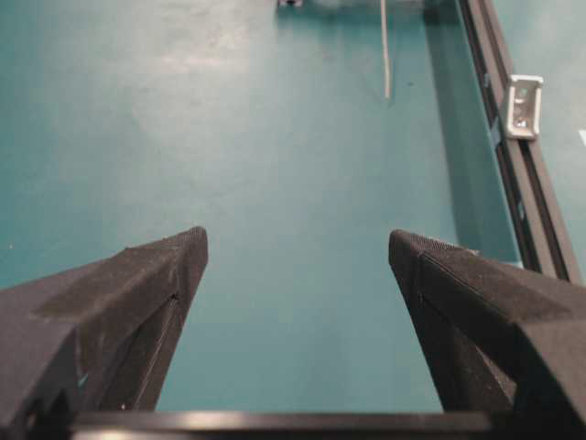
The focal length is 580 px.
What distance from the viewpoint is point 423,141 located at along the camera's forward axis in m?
0.42

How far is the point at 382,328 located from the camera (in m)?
0.31

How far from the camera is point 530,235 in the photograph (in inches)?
12.84

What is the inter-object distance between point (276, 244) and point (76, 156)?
15.8cm

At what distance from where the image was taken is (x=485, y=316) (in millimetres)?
99

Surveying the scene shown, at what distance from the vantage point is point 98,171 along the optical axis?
392 millimetres

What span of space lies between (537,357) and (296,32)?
0.47 meters

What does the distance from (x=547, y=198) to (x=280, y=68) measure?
23.6 cm

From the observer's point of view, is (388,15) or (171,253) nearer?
(171,253)

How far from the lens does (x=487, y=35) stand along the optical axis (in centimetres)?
45.0

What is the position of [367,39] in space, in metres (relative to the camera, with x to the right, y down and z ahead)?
(0.074, -0.154, 0.508)

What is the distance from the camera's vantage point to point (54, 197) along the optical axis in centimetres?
37.5

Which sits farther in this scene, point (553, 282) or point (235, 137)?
point (235, 137)

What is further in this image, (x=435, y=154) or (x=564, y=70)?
(x=564, y=70)

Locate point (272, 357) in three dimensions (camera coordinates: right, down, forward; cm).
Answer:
(-0.6, 7.3, 30.2)

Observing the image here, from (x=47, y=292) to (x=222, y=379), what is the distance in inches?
7.78

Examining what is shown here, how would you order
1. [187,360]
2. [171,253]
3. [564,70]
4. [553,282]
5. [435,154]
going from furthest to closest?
[564,70], [435,154], [187,360], [171,253], [553,282]

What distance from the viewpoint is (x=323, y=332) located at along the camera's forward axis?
31.2 centimetres

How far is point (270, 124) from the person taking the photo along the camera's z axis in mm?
428

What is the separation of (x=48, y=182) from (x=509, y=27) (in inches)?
16.33

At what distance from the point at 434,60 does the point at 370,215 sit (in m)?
0.19

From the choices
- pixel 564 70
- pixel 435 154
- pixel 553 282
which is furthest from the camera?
pixel 564 70

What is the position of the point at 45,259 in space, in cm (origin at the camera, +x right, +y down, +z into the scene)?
(-13.9, 2.5, 34.1)
